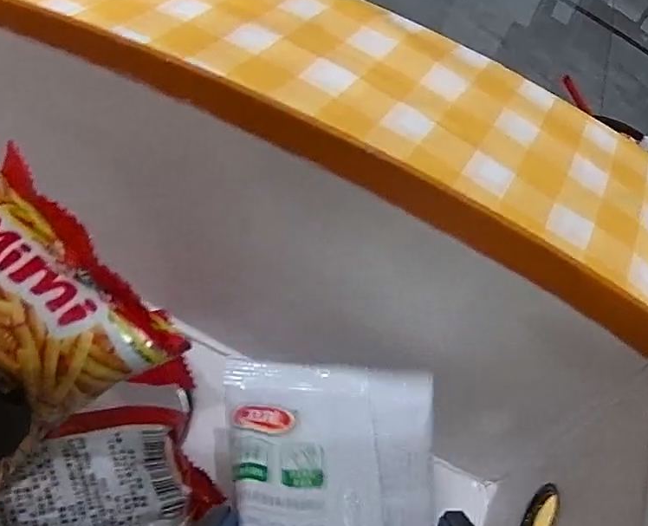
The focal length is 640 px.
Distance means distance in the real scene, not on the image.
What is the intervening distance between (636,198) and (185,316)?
0.321m

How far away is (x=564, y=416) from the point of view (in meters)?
0.192

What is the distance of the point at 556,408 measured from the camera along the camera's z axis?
7.53 inches

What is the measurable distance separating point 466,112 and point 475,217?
0.264 metres

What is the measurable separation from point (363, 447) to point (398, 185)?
0.066 m

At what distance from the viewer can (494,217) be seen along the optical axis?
160 millimetres

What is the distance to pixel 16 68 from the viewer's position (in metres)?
0.183

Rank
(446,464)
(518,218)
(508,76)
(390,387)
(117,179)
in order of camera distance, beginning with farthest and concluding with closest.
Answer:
1. (508,76)
2. (518,218)
3. (446,464)
4. (117,179)
5. (390,387)

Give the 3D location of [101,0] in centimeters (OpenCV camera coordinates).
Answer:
(-14.4, -17.7, 38.6)

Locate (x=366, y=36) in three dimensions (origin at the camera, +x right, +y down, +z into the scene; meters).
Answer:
(0.028, -0.157, 0.430)

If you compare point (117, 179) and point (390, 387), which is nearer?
point (390, 387)

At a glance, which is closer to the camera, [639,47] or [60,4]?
[60,4]

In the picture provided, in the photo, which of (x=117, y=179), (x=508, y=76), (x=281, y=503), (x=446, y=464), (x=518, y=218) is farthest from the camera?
(x=508, y=76)

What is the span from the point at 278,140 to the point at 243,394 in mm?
66

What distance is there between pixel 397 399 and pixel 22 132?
0.151m

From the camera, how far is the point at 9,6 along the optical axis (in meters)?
0.169

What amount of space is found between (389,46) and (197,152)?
28.6 cm

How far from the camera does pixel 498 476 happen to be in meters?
0.226

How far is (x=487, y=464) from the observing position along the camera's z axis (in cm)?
22.6

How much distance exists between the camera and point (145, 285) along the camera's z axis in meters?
0.235

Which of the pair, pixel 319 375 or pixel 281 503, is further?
pixel 319 375

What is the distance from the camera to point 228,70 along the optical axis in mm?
366

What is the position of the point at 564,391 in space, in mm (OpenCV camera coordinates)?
(73, 37, 186)
